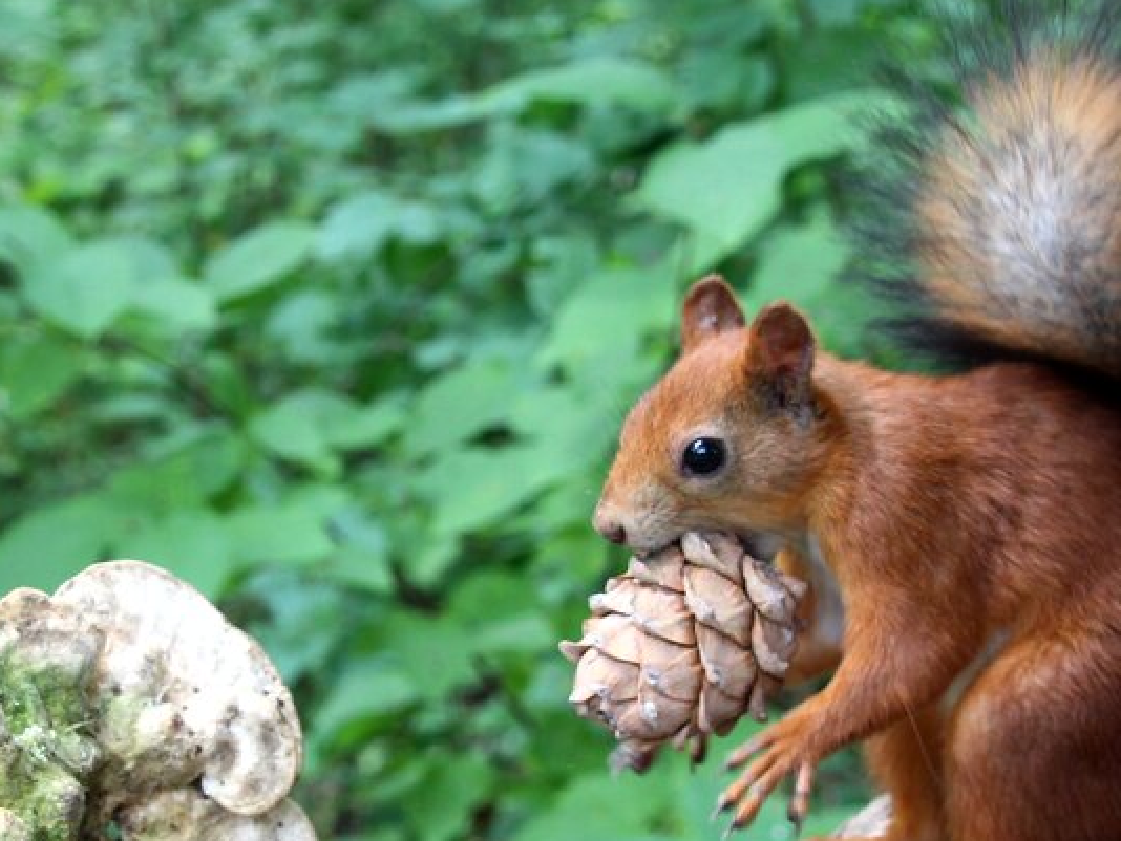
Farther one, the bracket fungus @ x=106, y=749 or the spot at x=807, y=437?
the spot at x=807, y=437

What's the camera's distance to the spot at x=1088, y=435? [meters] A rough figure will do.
roughly 0.65 meters

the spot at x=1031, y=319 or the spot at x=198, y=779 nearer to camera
the spot at x=198, y=779

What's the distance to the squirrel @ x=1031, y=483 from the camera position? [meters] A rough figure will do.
roughly 0.64 meters

